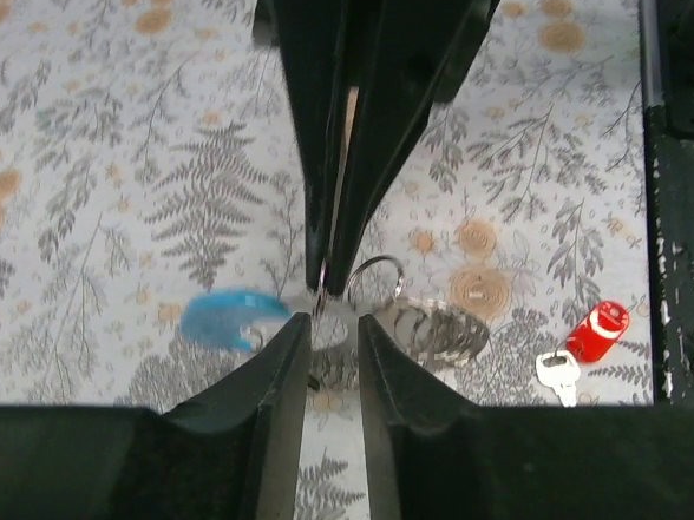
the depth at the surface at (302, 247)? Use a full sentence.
From where the picture was taken, the surface at (302, 247) is about 34.2 cm away.
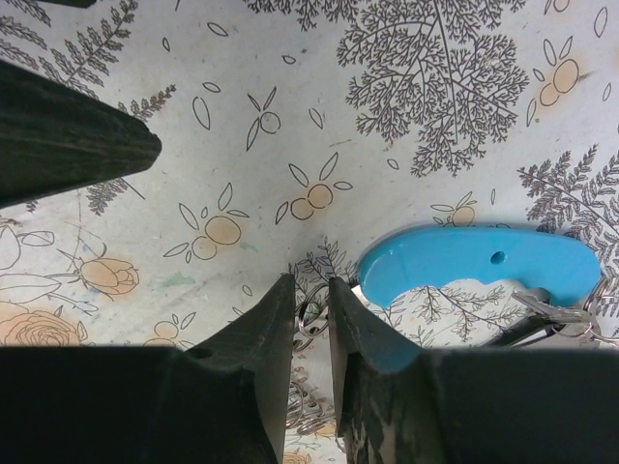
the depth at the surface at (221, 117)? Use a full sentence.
From where the picture was taken, the surface at (221, 117) is about 11.6 cm away.
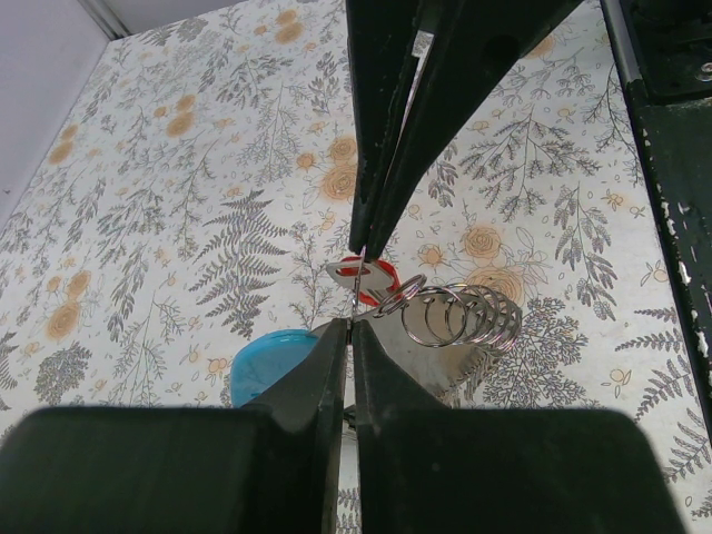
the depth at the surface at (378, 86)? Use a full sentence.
From where the picture was taken, the surface at (378, 86) is about 10.6 cm away.
